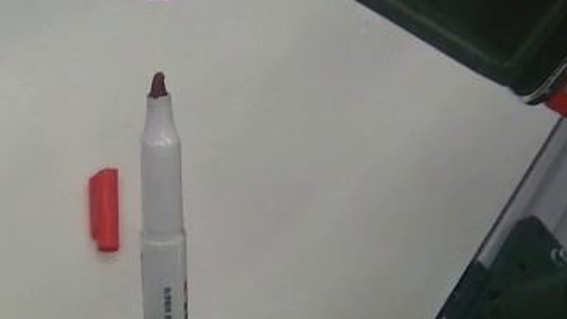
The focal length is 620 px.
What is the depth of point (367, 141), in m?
0.410
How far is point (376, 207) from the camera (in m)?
0.394
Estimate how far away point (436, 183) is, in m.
0.428
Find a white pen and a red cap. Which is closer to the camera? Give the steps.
White pen: pixel (165, 242), depth ≈ 12.4 cm
Red cap: pixel (105, 223), depth ≈ 29.7 cm
Depths: 12.4 < 29.7
Answer: white pen
